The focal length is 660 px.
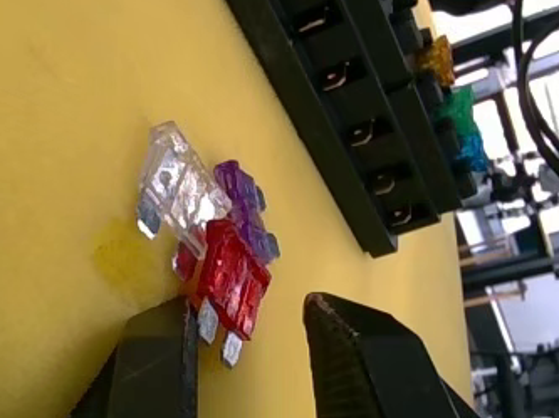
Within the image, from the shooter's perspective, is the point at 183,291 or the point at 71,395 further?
the point at 183,291

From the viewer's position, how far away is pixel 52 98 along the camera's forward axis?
0.08m

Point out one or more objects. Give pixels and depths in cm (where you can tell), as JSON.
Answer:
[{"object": "purple fuse", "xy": [242, 192], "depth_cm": 12.1}, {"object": "red fuse", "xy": [225, 281], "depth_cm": 10.4}, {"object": "clear fuse", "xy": [173, 183]}]

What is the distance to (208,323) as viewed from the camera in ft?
0.32

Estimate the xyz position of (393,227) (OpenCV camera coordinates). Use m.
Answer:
(0.032, 0.005, 0.192)

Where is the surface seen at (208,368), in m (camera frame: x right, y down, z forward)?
(-0.011, 0.024, 0.098)

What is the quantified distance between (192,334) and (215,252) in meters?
0.02

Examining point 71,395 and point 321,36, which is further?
point 321,36

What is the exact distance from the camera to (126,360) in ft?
0.24

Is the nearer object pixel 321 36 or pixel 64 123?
pixel 64 123

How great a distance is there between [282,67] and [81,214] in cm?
8.6

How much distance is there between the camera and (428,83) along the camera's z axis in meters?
0.17

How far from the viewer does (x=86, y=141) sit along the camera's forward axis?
8.6cm

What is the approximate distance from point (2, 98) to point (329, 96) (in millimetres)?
103

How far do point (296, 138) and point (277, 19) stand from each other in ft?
0.10

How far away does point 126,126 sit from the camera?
9.6 cm

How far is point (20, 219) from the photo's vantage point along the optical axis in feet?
0.23

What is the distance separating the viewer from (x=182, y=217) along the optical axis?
10.1 centimetres
